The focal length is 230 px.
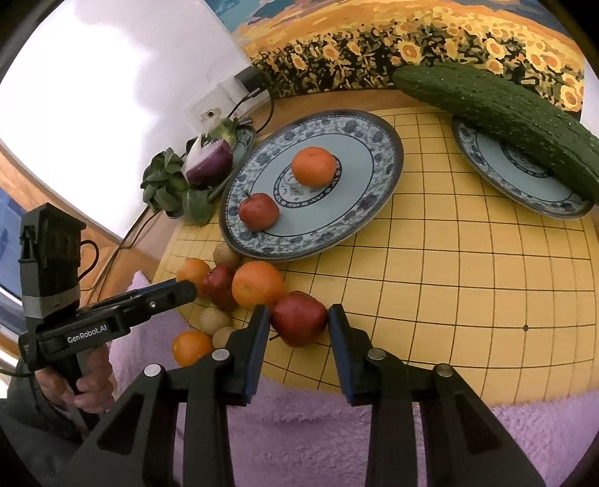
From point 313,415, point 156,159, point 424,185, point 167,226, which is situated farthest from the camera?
point 167,226

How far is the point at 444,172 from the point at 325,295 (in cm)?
12.8

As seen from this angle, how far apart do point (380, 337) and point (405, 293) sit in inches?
1.14

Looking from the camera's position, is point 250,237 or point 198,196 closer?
point 250,237

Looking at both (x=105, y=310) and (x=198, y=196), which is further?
(x=198, y=196)

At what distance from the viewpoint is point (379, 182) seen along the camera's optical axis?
0.15 metres

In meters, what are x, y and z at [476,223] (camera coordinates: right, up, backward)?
(0.113, 0.018, -0.116)

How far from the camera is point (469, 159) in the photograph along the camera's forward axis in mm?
122

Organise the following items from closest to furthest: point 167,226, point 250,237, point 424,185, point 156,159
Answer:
1. point 424,185
2. point 250,237
3. point 156,159
4. point 167,226

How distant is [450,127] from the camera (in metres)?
0.16

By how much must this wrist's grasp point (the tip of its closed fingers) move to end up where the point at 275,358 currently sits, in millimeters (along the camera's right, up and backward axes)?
(-17, -34, -11)

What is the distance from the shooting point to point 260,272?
0.14m

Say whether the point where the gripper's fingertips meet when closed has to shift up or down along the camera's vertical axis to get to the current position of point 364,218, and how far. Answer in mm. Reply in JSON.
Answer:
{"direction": "up", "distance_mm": 57}

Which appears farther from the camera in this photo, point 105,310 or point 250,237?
point 250,237

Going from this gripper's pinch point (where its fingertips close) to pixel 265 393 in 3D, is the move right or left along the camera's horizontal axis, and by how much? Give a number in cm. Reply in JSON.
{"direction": "left", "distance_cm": 2.1}

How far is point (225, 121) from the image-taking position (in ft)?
0.93

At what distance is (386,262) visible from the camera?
0.448ft

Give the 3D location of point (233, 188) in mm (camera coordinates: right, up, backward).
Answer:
(-70, 66, -230)

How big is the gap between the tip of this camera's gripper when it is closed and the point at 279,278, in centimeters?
3.1

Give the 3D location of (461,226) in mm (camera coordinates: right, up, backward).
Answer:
(103, 15, -121)

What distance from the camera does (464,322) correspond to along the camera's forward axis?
3.84 inches

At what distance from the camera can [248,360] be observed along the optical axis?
0.07 m

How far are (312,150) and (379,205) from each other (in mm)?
73

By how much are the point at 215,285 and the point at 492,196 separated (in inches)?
8.10

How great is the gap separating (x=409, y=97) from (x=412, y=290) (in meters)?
0.23

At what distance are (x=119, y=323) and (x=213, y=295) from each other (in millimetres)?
72

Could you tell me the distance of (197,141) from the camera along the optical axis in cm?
24.0
